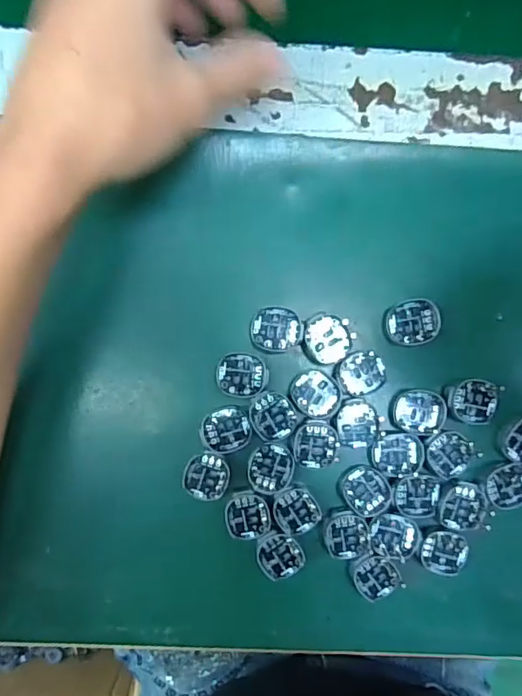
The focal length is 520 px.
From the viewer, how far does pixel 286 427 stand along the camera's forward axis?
0.289m

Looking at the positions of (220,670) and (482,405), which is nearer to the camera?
(482,405)

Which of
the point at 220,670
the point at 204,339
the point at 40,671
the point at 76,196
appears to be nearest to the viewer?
the point at 76,196

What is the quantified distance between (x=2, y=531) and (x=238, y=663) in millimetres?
288

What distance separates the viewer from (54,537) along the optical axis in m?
0.289

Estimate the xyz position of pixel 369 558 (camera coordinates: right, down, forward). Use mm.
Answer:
(62, 122, 285)

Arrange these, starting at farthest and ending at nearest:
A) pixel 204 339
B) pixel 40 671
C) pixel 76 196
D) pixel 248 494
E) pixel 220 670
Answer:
pixel 40 671 > pixel 220 670 > pixel 204 339 > pixel 248 494 > pixel 76 196

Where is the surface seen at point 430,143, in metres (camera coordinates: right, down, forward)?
(0.093, -0.110, 0.310)

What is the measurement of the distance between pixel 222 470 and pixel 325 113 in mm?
204

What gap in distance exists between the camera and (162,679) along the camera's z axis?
462 millimetres

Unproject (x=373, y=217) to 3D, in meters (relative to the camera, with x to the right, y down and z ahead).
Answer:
(0.063, -0.071, 0.310)

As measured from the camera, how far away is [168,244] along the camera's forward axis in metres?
0.310

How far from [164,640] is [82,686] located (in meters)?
0.683

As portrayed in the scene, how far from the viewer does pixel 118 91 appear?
0.211m

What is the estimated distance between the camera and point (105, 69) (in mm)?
209

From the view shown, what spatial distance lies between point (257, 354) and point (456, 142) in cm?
16.1

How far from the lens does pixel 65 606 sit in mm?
283

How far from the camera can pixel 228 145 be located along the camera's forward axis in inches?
11.72

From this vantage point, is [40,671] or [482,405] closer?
[482,405]

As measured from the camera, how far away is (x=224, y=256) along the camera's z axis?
31.5 cm

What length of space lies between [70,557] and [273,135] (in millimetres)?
263

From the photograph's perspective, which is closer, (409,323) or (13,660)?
(409,323)

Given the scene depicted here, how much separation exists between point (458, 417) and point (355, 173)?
14.7cm
